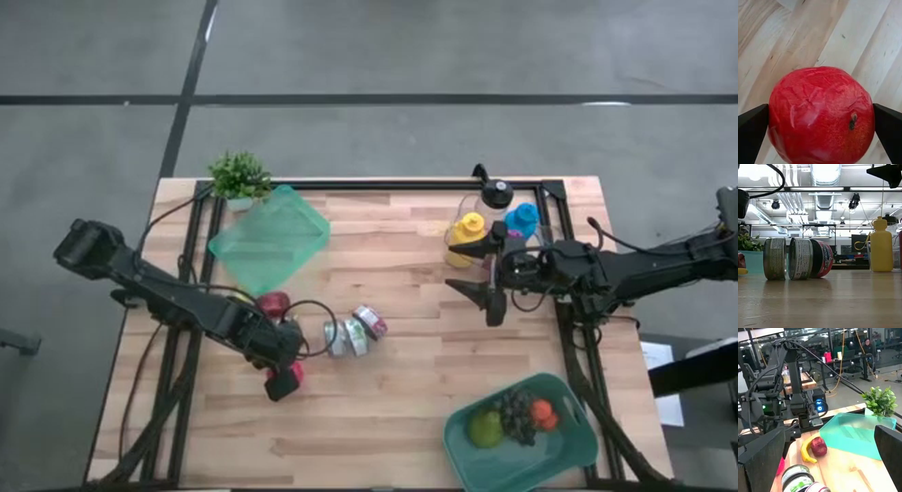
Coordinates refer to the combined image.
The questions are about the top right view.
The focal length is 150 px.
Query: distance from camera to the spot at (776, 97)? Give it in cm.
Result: 8.9 cm
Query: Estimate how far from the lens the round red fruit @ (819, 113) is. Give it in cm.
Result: 8.0 cm
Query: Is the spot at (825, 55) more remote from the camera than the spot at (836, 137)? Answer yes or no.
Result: yes
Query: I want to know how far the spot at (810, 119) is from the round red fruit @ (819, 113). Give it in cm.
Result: 0.6 cm
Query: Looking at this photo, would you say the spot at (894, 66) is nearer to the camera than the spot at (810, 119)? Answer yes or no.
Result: no
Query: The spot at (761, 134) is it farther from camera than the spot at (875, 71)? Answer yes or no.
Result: no
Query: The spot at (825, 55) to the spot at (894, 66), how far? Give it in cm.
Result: 8.8 cm
